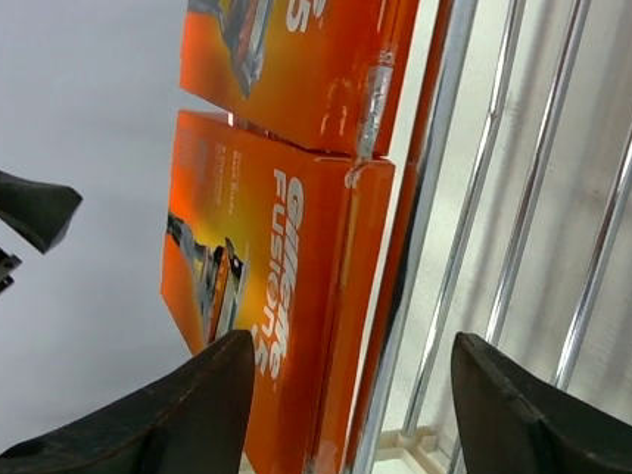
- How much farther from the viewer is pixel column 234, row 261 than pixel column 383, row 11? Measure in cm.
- about 6 centimeters
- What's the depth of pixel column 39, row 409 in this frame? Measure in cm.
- about 89 centimeters
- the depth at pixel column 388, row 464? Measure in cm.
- about 50 centimeters
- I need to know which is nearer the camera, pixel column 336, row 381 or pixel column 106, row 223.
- pixel column 336, row 381
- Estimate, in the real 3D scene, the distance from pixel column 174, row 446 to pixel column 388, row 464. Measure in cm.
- about 45 centimeters
